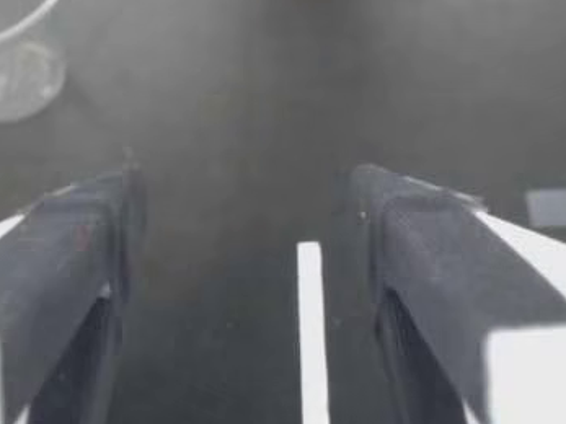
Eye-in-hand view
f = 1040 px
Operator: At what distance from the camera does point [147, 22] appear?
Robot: 52 cm
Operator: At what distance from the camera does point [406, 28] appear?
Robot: 51 cm
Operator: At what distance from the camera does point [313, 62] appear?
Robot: 50 cm
